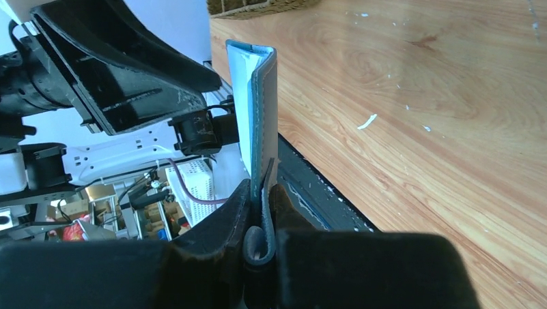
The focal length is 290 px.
Query: Out of the surface at (60, 57) and the surface at (347, 116), which one is the farther away? Answer in a sentence.
Result: Given the surface at (60, 57) and the surface at (347, 116), the farther one from the lens is the surface at (347, 116).
Query: Out of the surface at (108, 160) and the surface at (543, 297), which one is the farther away? Answer in a sentence.
Result: Given the surface at (108, 160) and the surface at (543, 297), the farther one from the lens is the surface at (108, 160).
Query: Out of the surface at (206, 228) and the surface at (517, 11), which one is the farther away? Answer in a sentence.
Result: Given the surface at (206, 228) and the surface at (517, 11), the farther one from the lens is the surface at (517, 11).
Query: What's the depth of the surface at (91, 167) in this frame? Measure in centimeters. Answer in a sentence.
Result: The depth of the surface at (91, 167) is 51.7 centimetres.
Query: dist the surface at (206, 228) to the surface at (347, 116)? Measure in centimeters. Answer in a sentence.
Result: Measured in 3D, the distance from the surface at (206, 228) to the surface at (347, 116) is 28.0 centimetres.
